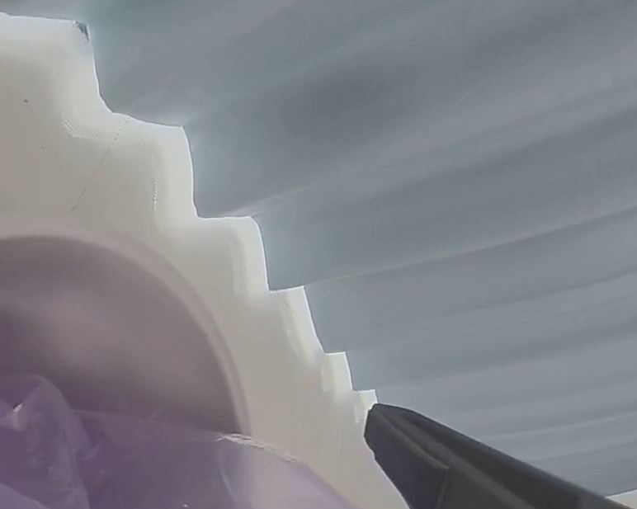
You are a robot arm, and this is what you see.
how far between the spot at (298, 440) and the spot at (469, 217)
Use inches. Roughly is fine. Roughly 20 inches.
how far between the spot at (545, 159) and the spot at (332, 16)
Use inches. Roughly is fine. Roughly 15 inches.
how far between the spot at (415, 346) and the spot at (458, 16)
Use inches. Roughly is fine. Roughly 27 inches.
